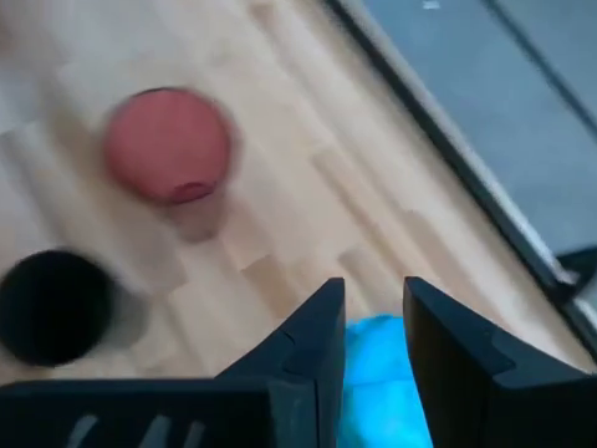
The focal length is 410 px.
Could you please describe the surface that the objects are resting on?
They are resting on a light brown wooden surface with a pattern of joined strips.
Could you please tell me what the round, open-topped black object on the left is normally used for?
Probably holding drinks, like a cup
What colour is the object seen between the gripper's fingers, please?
Bright blue
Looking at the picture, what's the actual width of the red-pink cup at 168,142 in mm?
roughly 85 millimetres
